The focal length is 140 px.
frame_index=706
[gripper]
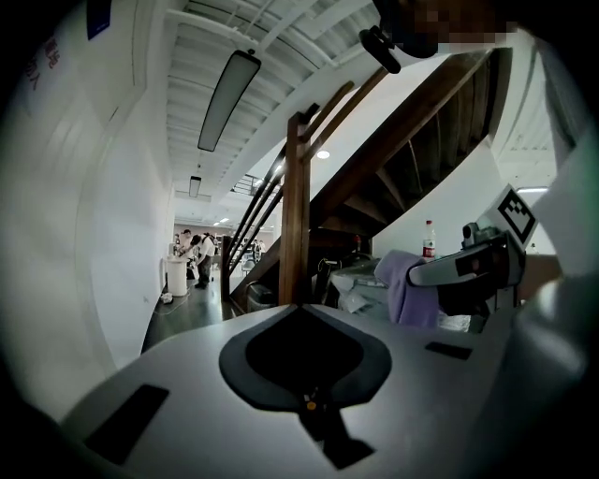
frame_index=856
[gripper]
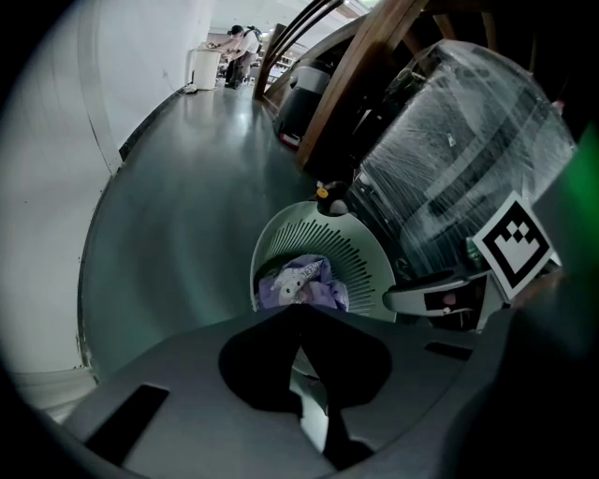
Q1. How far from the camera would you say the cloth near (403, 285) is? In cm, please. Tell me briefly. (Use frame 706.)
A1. Estimated at 14.5 centimetres.

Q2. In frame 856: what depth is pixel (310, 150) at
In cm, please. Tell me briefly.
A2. 80.9 centimetres or so.

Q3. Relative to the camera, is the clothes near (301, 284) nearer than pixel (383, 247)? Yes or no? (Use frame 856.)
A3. Yes.

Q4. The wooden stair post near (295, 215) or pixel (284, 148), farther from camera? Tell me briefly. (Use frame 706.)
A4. Pixel (284, 148), I'd say.

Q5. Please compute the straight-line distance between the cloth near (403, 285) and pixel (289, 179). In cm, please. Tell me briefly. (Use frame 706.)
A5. roughly 101.6 centimetres

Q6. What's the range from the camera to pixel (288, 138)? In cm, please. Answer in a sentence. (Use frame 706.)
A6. It's roughly 107.3 centimetres from the lens.

